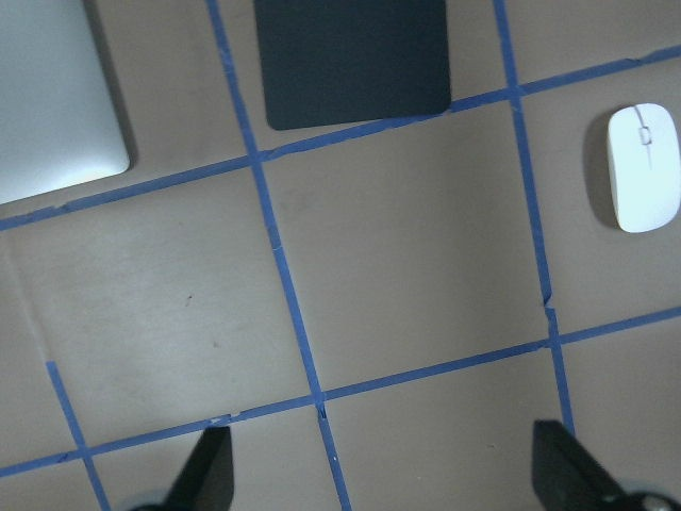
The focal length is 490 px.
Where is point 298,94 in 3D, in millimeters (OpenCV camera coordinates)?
(-38, -143, 432)

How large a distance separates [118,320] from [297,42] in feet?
1.00

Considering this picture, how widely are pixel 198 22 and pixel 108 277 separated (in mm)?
243

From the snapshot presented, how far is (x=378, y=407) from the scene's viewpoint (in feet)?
1.62

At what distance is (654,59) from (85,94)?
0.50 meters

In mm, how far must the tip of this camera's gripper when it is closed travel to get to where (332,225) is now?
309

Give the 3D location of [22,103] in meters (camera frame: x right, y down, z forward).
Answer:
(-0.277, -0.133, 0.427)

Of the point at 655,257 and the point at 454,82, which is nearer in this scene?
the point at 454,82

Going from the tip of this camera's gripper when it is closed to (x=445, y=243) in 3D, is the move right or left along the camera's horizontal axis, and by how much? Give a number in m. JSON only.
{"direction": "right", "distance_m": 0.084}

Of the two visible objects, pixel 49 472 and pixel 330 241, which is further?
pixel 49 472

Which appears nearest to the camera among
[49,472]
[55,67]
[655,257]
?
[55,67]

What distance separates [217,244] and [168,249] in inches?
1.80

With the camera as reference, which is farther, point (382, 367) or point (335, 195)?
point (382, 367)

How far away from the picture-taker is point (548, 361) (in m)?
0.49

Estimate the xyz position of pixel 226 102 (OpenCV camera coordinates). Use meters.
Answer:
(-0.102, -0.136, 0.433)

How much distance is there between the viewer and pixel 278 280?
1.530ft

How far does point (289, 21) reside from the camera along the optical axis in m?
0.42

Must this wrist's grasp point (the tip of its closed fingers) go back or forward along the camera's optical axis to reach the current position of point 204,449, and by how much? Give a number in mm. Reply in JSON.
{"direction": "back", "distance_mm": 31}

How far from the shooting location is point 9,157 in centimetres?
43.6

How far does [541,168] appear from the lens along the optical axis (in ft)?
1.47

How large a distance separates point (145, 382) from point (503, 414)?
35.8 cm

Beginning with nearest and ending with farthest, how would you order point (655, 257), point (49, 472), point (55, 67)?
point (55, 67) → point (655, 257) → point (49, 472)

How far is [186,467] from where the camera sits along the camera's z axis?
0.12m

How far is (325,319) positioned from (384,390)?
3.70 inches

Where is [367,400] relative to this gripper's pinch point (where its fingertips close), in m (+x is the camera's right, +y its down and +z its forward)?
(0.013, 0.085, 0.332)

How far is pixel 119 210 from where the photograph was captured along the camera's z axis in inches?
17.75

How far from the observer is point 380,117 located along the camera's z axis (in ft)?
1.44
